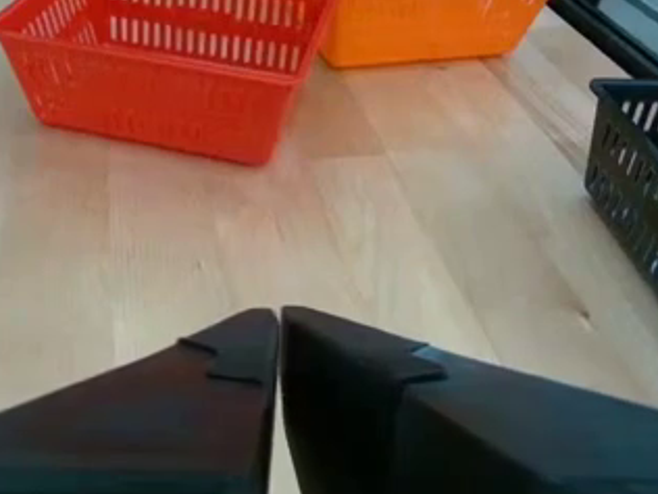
Has pixel (534, 71) got more than 0.3 m of space between it and the camera?
a: Yes
b: No
=> a: Yes
Depth of pixel (180, 142) from the viewer?
a: 0.126 m
b: 0.078 m
c: 0.203 m
d: 0.326 m
=> d: 0.326 m
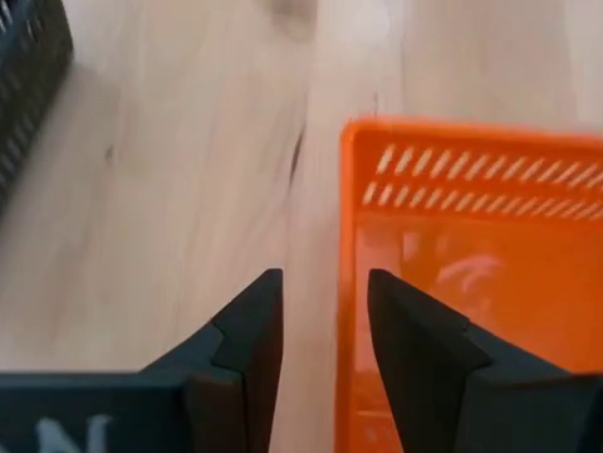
Has pixel (364, 330) got more than 0.4 m of space between it and the camera?
a: No
b: Yes
=> a: No
Depth of pixel (64, 50) from the viewer?
a: 0.370 m
b: 0.734 m
c: 0.187 m
d: 1.455 m
=> c: 0.187 m
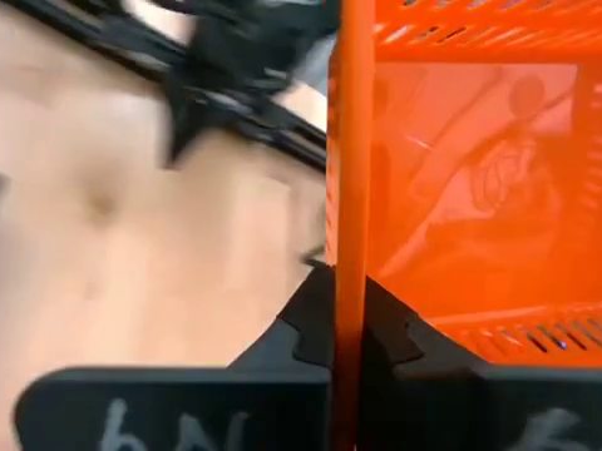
Has pixel (52, 98) got more than 1 m of space between it and the camera?
a: Yes
b: No
=> b: No
Depth of pixel (103, 122) from the viewer?
a: 0.453 m
b: 0.893 m
=> a: 0.453 m
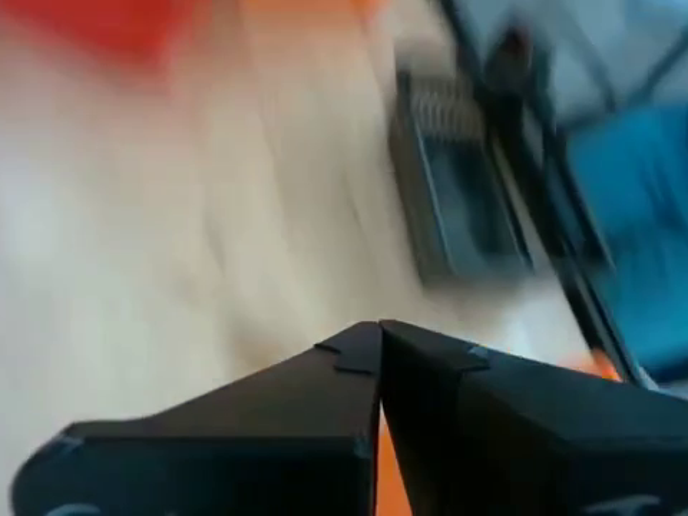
Has pixel (63, 383) got more than 0.1 m of space between it and the camera?
a: Yes
b: No
=> a: Yes
Depth of pixel (584, 324) from the viewer?
a: 0.138 m
b: 0.091 m
c: 0.210 m
d: 0.320 m
=> d: 0.320 m
